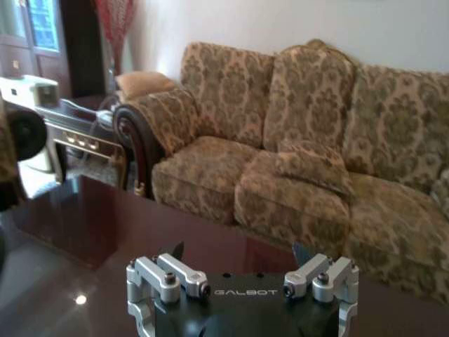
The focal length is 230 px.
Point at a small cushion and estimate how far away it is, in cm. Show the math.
Location: (136, 83)
Edge pixels: (120, 88), (167, 77)
Size in pixels = √((167 − 120)² + (88 − 77)²) = 48 px
Actual size ≈ 39.3 cm
Depth = focal length × actual size / size in pixels = 230 × 39.3 / 48 = 188.3 cm
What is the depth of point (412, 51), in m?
1.567
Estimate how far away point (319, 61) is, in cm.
153.7
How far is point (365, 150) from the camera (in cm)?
148.1
